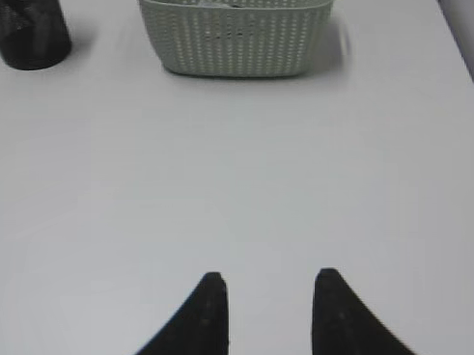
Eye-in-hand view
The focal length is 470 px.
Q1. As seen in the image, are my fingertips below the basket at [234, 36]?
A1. Yes.

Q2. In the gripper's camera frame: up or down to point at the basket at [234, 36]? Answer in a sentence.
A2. From the wrist cam's viewpoint, getting the tool on the basket at [234, 36] means going up.

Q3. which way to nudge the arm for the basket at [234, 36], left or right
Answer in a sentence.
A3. Compared with the jaws, the basket at [234, 36] is off to the left.

